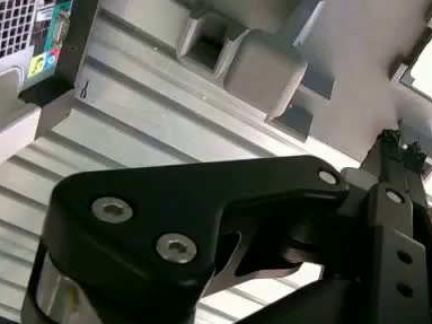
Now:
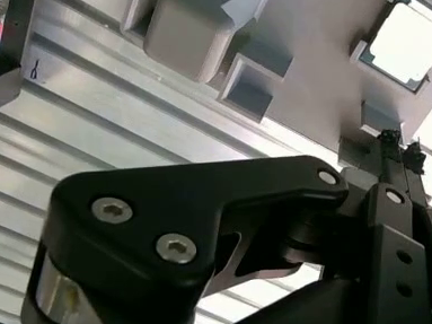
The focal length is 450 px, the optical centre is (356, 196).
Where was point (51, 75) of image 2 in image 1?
[99, 94]
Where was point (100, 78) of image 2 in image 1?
[147, 97]
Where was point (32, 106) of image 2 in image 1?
[81, 124]
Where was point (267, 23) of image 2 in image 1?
[313, 46]
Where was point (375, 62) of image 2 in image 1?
[414, 84]
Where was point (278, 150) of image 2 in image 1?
hidden
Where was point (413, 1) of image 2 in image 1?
out of view
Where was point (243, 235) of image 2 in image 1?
on the gripper
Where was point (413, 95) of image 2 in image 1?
out of view
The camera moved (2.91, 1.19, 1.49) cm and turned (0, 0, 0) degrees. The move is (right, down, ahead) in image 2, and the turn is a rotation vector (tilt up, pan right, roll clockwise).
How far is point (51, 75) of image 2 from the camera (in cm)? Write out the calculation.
Same point in image 1: (99, 94)
Lens distortion: too large to triangulate
Depth ≈ 33.8 cm
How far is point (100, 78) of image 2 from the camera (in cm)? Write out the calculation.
Same point in image 1: (147, 97)
Lens distortion: small
With the camera's turn undone = (147, 97) rotated by (0, 0, 0) degrees = (147, 97)
Disparity in x = 147 - 100 = 47 px
Pixels from centre = 147 - 356 = -209 px
Depth = (focal length · move right - pixels from centre · move ahead) / disparity = (450 · 2.91 - (-209) · 1.49) / 47 = (1309.5 - (-311.41)) / 47 = 1620.91 / 47 = 34.5 cm
